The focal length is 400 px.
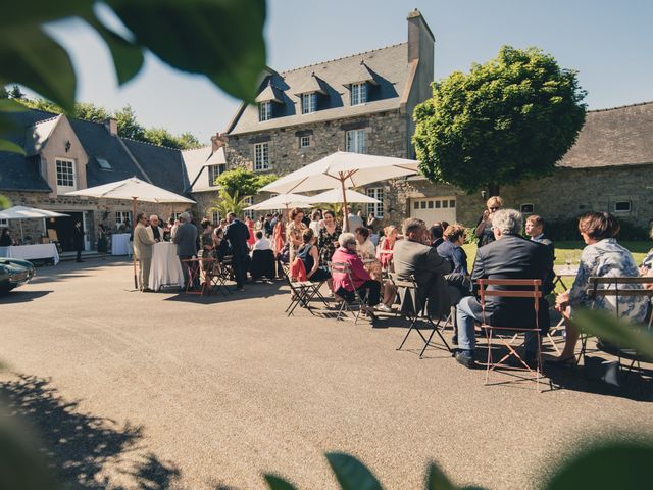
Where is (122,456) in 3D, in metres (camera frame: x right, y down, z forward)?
(-1.43, 1.49, 2.79)

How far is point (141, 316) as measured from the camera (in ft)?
22.0

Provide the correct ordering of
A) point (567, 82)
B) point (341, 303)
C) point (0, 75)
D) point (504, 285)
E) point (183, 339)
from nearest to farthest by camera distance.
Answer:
point (0, 75) < point (504, 285) < point (183, 339) < point (341, 303) < point (567, 82)

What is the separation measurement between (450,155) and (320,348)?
15063 millimetres

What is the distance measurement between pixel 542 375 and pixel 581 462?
4.46 metres

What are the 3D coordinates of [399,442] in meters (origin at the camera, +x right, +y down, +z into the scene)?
(0.53, 1.44, 2.89)

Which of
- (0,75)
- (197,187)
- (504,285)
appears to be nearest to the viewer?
(0,75)

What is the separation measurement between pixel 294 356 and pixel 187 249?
17.0ft

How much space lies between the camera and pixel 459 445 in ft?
9.34

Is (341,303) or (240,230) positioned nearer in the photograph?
(341,303)

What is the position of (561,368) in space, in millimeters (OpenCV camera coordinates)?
(2521, 1318, 4258)

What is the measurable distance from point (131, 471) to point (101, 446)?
0.44m

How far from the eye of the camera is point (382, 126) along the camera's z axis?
21.6 metres

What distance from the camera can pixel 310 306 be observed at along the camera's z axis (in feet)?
23.4

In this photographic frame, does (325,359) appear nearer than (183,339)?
Yes

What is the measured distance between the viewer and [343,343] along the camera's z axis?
5.09 metres

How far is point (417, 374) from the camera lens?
4.11 metres

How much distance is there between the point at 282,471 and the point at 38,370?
338cm

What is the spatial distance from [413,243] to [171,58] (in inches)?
191

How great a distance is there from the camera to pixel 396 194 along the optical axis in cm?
2162

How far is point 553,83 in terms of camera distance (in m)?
16.5

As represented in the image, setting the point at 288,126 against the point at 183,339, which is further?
the point at 288,126

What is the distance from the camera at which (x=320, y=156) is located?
77.4ft
